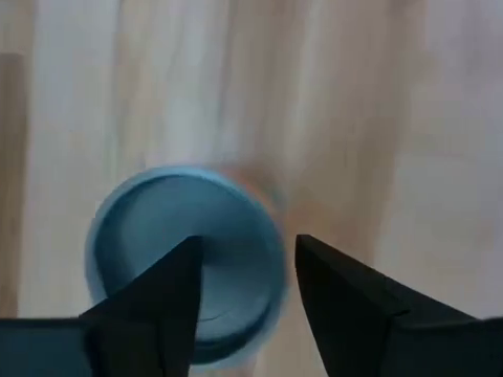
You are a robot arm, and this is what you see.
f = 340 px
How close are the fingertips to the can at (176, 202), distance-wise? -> Something like 2.8 centimetres.
